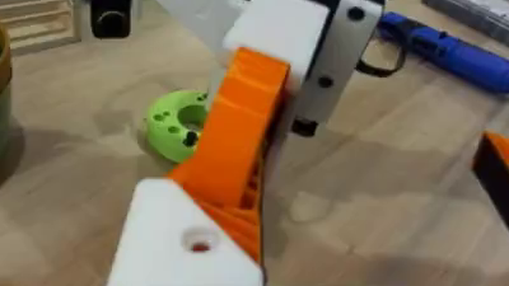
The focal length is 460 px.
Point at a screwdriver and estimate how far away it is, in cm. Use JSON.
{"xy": [470, 61], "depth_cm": 60.1}
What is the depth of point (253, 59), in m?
0.153
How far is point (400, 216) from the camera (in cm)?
39.9
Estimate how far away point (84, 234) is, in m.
0.318
